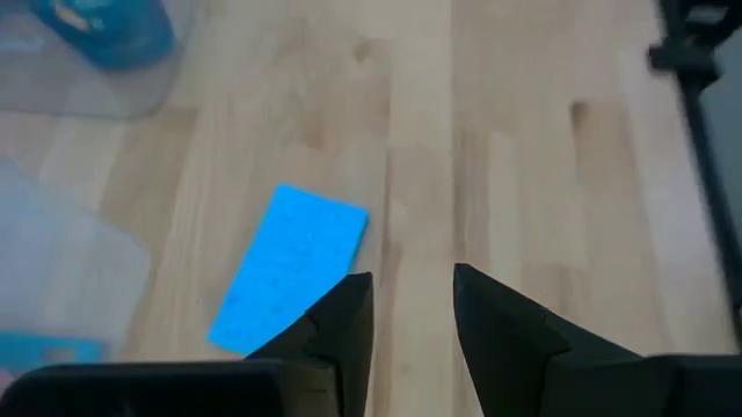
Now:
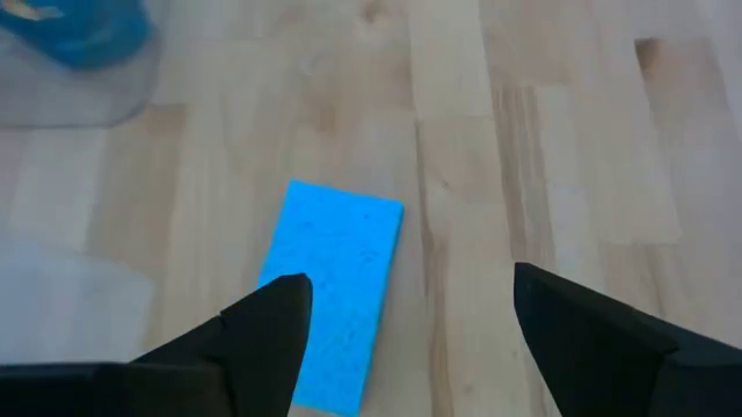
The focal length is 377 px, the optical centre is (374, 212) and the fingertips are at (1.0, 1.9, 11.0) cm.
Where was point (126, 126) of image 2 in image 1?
[144, 122]
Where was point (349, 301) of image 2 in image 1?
[312, 289]
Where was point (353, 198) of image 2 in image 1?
[327, 204]
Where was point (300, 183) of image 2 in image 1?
[286, 188]
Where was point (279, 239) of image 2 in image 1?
[263, 233]
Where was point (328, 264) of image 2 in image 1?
[302, 257]
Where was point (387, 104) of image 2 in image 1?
[367, 131]
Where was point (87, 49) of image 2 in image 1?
[119, 55]
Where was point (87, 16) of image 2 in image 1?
[125, 29]
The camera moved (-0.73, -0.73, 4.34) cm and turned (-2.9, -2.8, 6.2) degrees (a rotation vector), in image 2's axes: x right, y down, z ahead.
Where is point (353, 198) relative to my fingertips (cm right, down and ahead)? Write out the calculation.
Match in image 1: (327, 204)
Lens distortion: small
Corrected for the turn = (327, 204) rotated by (2.9, 2.8, -6.2) degrees = (344, 189)
Parallax in x = 344 - 353 = -9 px, too small to triangulate
Depth by eye ≈ 19.2 cm
Right of the camera = (x - centre x) · depth / focal length = (353 - 374) · 19.2 / 377 = -1.1 cm
Down from the camera = (y - centre y) · depth / focal length = (198 - 212) · 19.2 / 377 = -0.7 cm
From the fingertips = (right, down, depth) - fingertips = (-1.1, -0.7, 19.2) - (1.0, 1.9, 11.0) = (-2.1, -2.6, 8.2) cm
Between the fingers? no
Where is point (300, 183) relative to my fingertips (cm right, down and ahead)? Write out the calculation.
Match in image 1: (286, 188)
Lens distortion: small
Corrected for the turn = (286, 188) rotated by (2.9, 2.8, -6.2) degrees = (302, 178)
Parallax in y = 178 - 183 = -5 px, too small to triangulate
Depth by eye ≈ 19.5 cm
Right of the camera = (x - centre x) · depth / focal length = (300 - 374) · 19.5 / 377 = -3.8 cm
Down from the camera = (y - centre y) · depth / focal length = (183 - 212) · 19.5 / 377 = -1.5 cm
From the fingertips = (right, down, depth) - fingertips = (-3.8, -1.5, 19.5) - (1.0, 1.9, 11.0) = (-4.8, -3.4, 8.5) cm
Between the fingers? no
